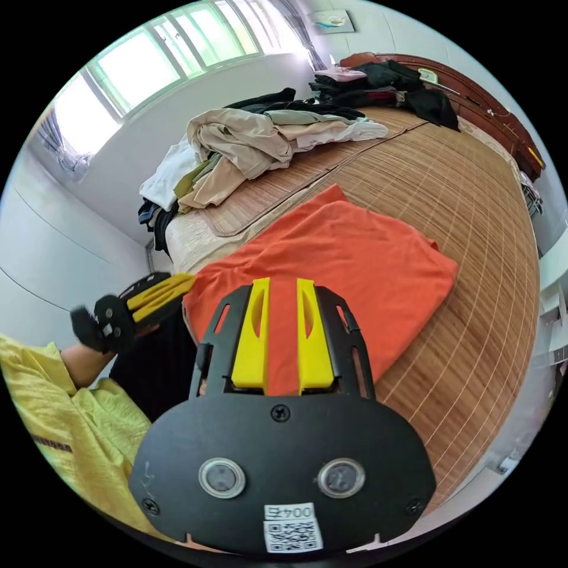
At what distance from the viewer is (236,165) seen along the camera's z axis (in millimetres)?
372

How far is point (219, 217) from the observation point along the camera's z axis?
1.263 feet

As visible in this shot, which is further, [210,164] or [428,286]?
[210,164]

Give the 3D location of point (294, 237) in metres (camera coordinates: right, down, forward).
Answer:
(0.018, -0.087, 0.279)

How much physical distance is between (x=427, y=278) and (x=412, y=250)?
0.05m

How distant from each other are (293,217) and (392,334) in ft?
0.85

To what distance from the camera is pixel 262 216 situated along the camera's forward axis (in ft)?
1.14

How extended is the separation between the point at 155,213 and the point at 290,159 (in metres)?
0.51

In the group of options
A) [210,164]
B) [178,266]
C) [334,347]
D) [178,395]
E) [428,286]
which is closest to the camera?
[334,347]

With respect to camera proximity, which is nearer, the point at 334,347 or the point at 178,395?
the point at 334,347

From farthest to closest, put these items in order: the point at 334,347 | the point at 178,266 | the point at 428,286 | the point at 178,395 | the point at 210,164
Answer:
the point at 210,164, the point at 178,266, the point at 178,395, the point at 428,286, the point at 334,347

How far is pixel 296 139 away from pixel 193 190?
343mm

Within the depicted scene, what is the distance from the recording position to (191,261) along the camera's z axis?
1.035ft

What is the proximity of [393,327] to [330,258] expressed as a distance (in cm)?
14.3

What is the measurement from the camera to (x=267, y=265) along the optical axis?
0.27 meters

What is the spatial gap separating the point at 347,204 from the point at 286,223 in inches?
4.81

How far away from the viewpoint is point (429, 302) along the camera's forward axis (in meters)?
0.20

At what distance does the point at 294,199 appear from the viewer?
0.35 m

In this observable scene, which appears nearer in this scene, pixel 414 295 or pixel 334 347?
pixel 334 347

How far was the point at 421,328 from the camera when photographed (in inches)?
7.46

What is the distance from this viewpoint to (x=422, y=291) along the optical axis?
0.677 feet

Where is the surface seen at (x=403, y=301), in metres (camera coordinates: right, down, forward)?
(0.178, 0.021, 0.209)

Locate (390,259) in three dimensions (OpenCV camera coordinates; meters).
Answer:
(0.171, -0.046, 0.234)
